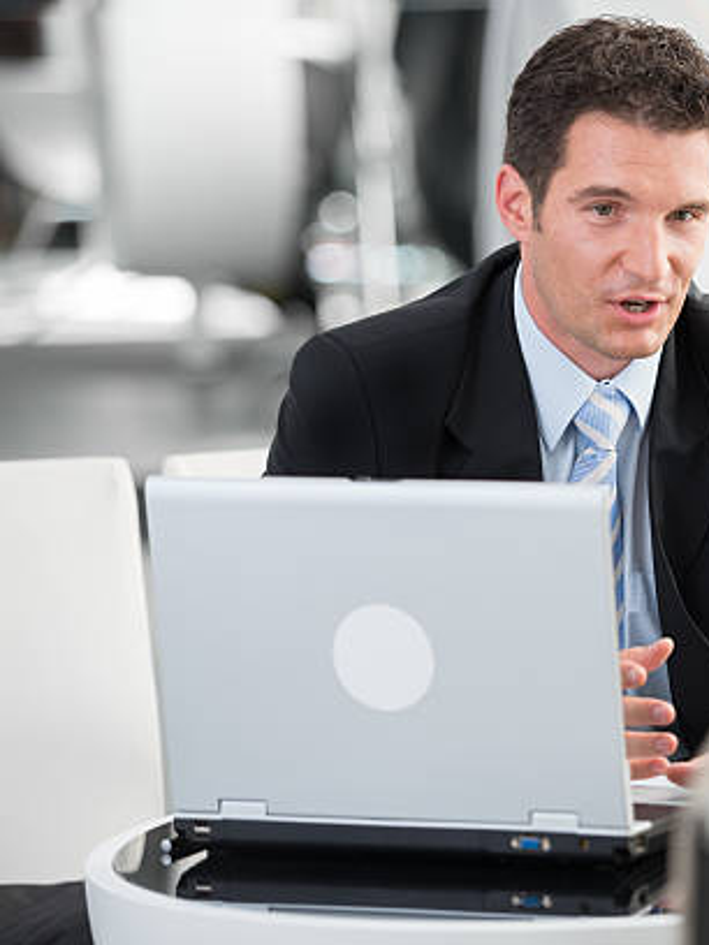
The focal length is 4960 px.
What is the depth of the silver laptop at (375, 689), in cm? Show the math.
Edge pixels: (155, 667), (620, 667)
Real span ≈ 32.5 cm
Apparent span = 620 − 155 = 465 px
Distance from the camera = focal length × real span ÷ apparent span = 4960 × 32.5 ÷ 465 = 346.7 cm
